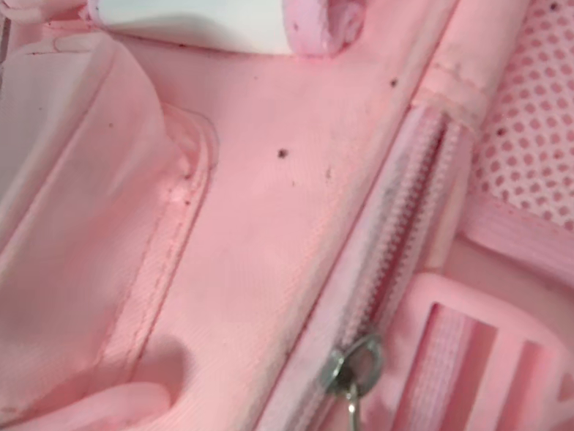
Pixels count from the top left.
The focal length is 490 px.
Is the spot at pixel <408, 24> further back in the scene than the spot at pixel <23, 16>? No.
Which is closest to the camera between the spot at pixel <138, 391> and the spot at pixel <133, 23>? The spot at pixel <138, 391>.
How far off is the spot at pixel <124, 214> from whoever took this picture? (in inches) 4.5 inches.
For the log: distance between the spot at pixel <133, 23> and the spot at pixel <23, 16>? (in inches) 4.1 inches.
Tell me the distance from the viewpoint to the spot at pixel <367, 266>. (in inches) 3.4 inches.
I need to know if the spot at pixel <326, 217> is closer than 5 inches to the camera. Yes.
